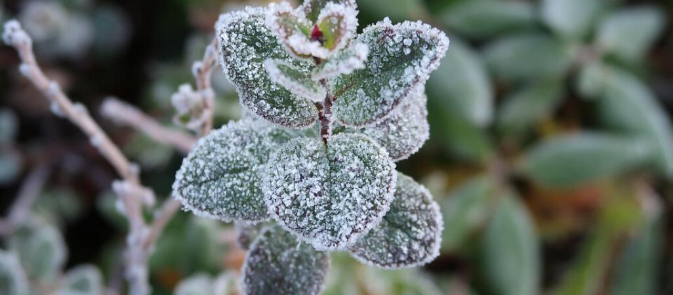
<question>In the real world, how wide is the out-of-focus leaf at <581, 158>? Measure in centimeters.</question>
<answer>0.9 centimetres</answer>
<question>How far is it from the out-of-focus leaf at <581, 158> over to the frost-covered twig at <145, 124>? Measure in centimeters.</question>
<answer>8.7 centimetres</answer>
